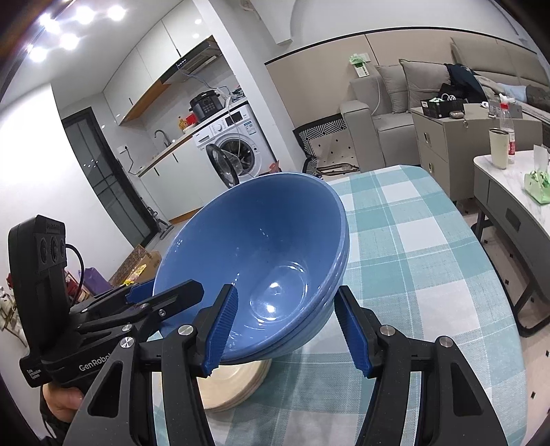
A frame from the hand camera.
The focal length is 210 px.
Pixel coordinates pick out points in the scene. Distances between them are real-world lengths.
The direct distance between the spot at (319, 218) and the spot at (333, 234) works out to 2.4 cm.
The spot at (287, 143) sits 166.3 cm from the camera.
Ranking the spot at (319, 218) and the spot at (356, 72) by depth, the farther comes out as the spot at (356, 72).
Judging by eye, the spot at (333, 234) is 14.6 cm from the camera.
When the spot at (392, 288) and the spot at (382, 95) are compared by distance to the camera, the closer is the spot at (392, 288).
